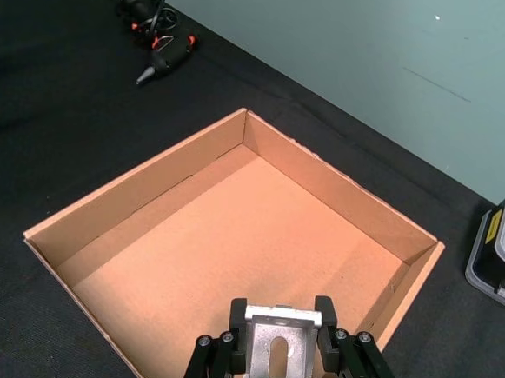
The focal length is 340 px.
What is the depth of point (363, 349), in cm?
13.4
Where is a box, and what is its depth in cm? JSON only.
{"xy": [236, 213], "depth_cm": 28.6}
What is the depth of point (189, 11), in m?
0.908
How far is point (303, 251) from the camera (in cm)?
27.2
